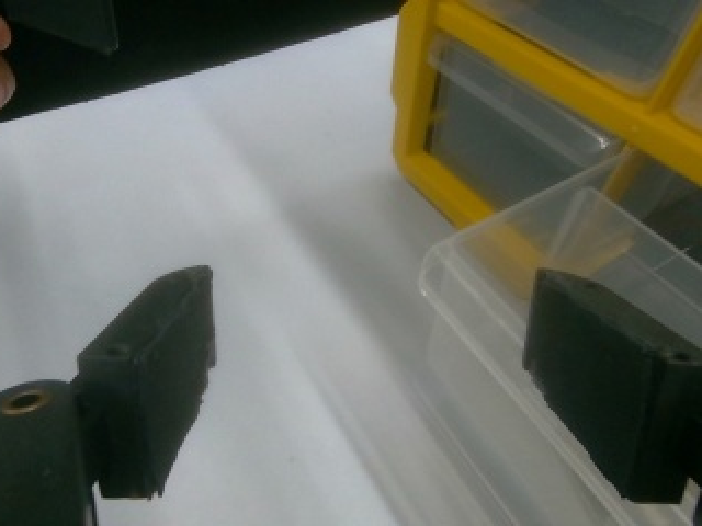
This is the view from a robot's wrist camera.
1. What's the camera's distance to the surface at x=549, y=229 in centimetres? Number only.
19.2
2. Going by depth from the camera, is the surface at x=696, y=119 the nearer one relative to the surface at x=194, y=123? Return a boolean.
True
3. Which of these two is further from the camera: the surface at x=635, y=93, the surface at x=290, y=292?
surface at x=290, y=292
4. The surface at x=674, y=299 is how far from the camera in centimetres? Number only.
18.5
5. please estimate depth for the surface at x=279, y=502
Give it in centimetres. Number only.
20.1
